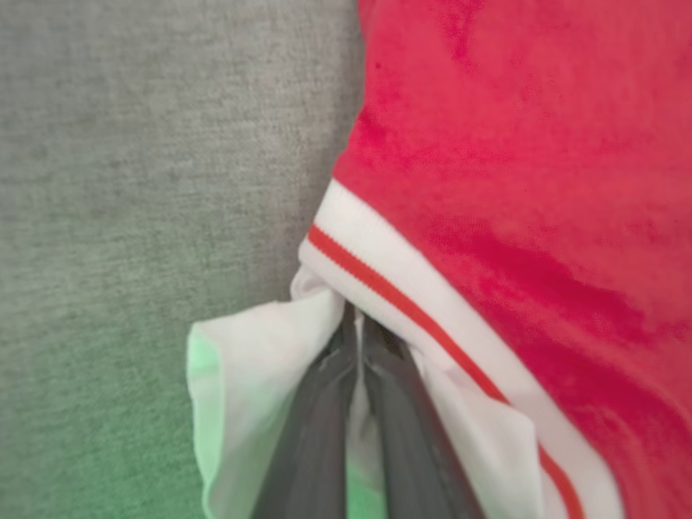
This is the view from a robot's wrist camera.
How far is the point at 67,42 from where the picture was taken? 79mm.
Say the depth of the point at 280,92. 84mm.
What's the z-distance of the point at 159,76 from the camera? 81mm.
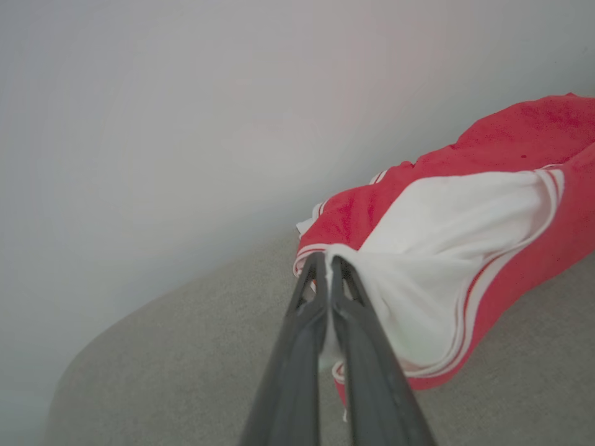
How far is the point at 565,44 from where the picture was taken? 370mm.
Say the depth of the point at 124,251. 463mm.
What's the z-distance of the point at 227,54 from the camera? 318mm.
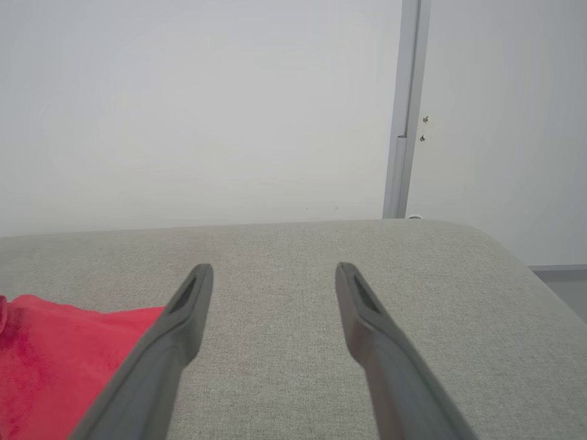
How far is the point at 243,289 from where the picture was taken? 344mm.
Say the depth of the point at 542,148. 697mm.
What's the z-distance of the garment @ 29,361 from the camera? 219mm.
